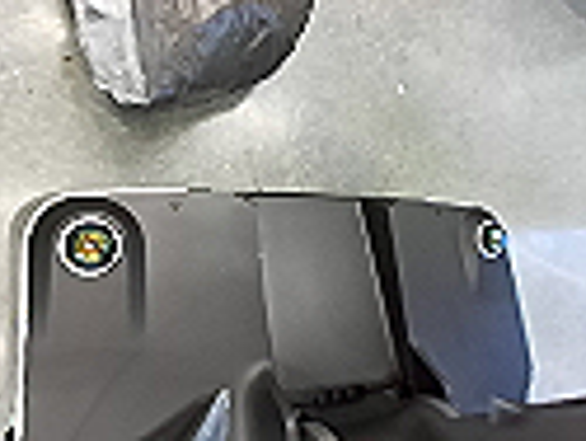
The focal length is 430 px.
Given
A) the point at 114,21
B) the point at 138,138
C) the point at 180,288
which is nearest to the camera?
the point at 180,288

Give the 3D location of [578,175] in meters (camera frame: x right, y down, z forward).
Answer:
(0.894, -0.140, 1.346)

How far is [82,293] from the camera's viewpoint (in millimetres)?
389

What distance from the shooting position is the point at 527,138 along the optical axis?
1.232 metres

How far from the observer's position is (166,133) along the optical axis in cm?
72.5

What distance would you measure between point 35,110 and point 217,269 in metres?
0.425

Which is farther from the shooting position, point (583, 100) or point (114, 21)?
point (583, 100)

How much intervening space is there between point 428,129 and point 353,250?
22.86 inches

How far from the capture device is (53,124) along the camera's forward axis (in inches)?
25.57

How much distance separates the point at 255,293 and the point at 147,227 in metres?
0.135

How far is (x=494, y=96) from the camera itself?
117.6 centimetres

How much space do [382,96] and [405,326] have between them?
60.2 cm

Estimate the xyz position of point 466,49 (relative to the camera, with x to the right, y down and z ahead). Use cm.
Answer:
(46.0, -45.5, 113.8)

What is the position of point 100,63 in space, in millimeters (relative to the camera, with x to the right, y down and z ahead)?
(-282, -231, 619)

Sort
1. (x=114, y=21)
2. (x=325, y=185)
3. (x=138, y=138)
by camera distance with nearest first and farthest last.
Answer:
(x=114, y=21) → (x=138, y=138) → (x=325, y=185)

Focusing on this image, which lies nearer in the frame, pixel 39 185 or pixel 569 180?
pixel 39 185

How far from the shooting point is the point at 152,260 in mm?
423

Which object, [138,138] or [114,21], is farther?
[138,138]

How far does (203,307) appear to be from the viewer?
43.8 cm

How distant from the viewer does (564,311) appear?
124.5cm

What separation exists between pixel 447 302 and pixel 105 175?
55.3cm

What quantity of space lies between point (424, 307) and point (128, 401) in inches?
14.96

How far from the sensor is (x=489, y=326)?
2.053ft
